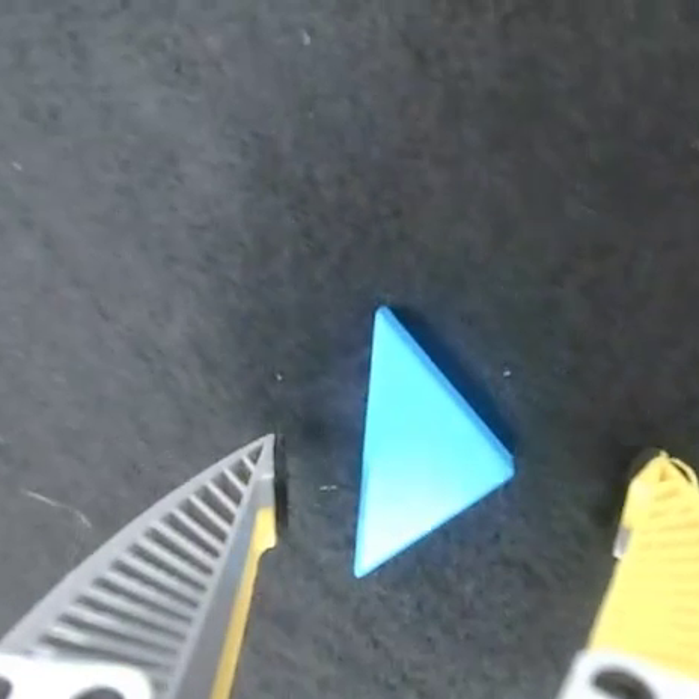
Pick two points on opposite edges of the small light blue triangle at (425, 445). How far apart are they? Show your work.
Physical span ≈ 2.4 cm
Edge pixels: (363, 441), (512, 452)
Apparent span = √((512 − 363)² + (452 − 441)²) = 149 px
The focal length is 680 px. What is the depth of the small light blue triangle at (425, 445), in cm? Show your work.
Depth = focal length × physical span ÷ apparent span = 680 × 2.4 ÷ 149 = 11.0 cm
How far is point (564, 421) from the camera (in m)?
0.110
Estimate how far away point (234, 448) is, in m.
0.126
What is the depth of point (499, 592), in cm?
12.1
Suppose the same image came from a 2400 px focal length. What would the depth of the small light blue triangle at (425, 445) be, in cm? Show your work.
Depth = focal length × physical span ÷ apparent span = 2400 × 2.4 ÷ 149 = 38.7 cm
